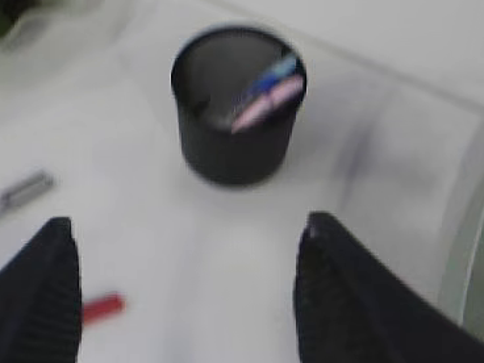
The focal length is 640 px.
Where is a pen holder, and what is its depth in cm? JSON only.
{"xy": [213, 69], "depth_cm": 44.3}
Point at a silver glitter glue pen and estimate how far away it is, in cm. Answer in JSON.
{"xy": [29, 188], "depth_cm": 45.8}
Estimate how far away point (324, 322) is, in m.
0.10
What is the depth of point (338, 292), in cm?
9.5
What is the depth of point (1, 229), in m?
0.45
